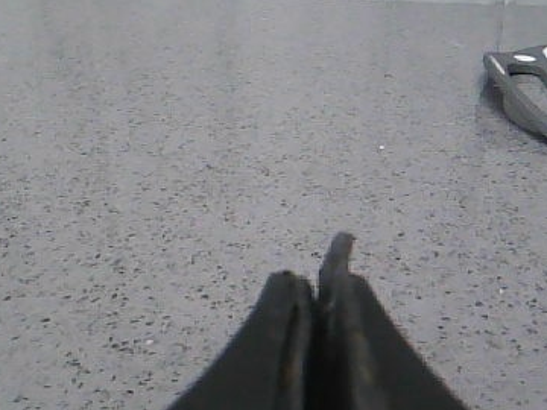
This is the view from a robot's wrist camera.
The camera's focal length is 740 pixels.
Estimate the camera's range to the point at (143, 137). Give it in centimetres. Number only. 41.1
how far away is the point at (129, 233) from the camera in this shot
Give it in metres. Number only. 0.318
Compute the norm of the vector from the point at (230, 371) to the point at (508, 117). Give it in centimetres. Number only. 39.0
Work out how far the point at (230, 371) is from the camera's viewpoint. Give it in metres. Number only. 0.089
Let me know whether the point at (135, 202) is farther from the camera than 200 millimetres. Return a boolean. true
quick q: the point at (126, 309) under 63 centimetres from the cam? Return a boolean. true
